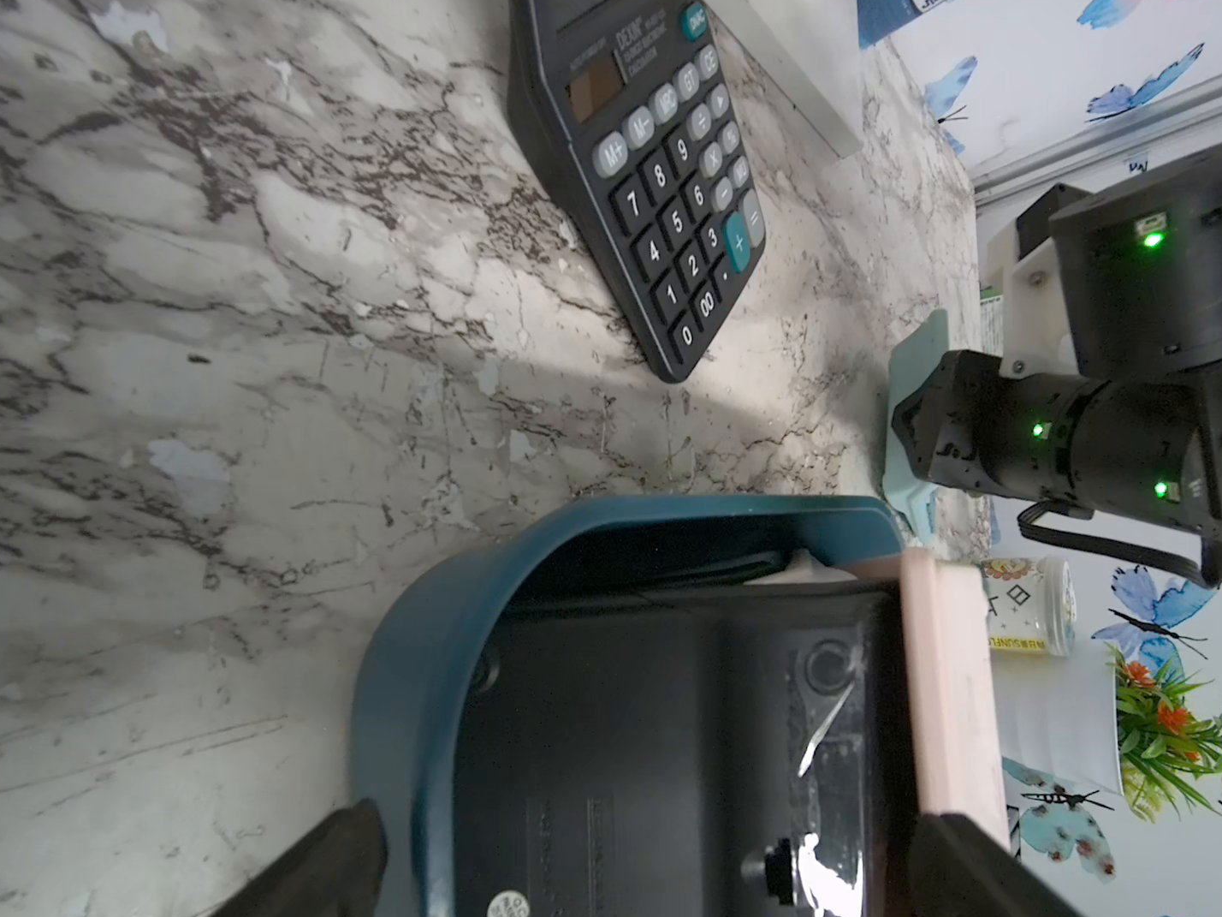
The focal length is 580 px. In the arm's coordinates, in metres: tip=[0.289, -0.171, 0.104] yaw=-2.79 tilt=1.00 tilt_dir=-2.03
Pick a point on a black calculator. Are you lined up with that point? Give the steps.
Black calculator: at (617, 93)
Going straight down, the gripper lands at: (473, 777)
Error right in the picture ~ 0.049 m
Error up in the picture ~ 0.198 m
Picture right, in the arm's axes = (cos(yaw), sin(yaw)) = (cos(-2.79), sin(-2.79)) = (-0.939, -0.344)
Picture up, in the arm's axes = (-sin(yaw), cos(yaw)) = (0.344, -0.939)
Move = error right * picture right + error up * picture up = 0.049 * (-0.939, -0.344) + 0.198 * (0.344, -0.939) = (0.022, -0.203) m
Goal = tip + move = (0.289, -0.171) + (0.022, -0.203) = (0.311, -0.374) m
Length of the move = sqrt(0.022**2 + (-0.203)**2) = 0.204 m
Lined up (within 0.02 m)? 0.204 >= 0.02, so no
